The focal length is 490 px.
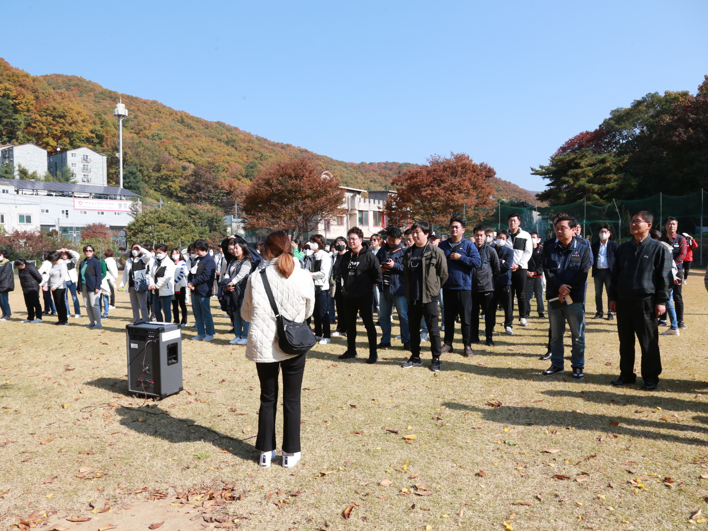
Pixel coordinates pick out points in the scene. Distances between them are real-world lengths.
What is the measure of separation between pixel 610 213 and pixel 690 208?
3904 millimetres

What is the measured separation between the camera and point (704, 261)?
2319cm

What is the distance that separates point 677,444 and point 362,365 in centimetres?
398

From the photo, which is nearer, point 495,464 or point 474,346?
point 495,464

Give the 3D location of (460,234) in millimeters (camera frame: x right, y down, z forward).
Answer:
(1657, -476, 7587)

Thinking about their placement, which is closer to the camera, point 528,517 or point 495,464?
point 528,517

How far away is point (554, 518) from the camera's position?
10.4 feet

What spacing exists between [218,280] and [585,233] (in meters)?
22.3

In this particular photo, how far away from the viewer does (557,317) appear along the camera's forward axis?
630 centimetres

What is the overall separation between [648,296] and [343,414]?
3639mm

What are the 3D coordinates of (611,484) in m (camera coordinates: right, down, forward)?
(1.87, 1.59, 3.56)

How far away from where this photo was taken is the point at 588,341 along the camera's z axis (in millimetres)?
8283

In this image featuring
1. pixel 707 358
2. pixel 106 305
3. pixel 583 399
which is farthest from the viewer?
pixel 106 305

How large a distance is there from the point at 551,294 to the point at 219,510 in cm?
470

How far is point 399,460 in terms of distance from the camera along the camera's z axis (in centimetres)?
404

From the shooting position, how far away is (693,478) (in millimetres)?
3596

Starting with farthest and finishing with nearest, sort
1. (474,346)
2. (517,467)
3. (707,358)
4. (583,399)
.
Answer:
(474,346)
(707,358)
(583,399)
(517,467)

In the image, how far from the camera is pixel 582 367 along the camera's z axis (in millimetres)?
6158

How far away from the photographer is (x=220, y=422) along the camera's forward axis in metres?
5.00

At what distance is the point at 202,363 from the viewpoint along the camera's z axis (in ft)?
24.8

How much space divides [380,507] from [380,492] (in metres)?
0.20

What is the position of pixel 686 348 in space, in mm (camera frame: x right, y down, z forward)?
(5065, 1261, 7486)

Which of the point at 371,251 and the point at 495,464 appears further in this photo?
the point at 371,251
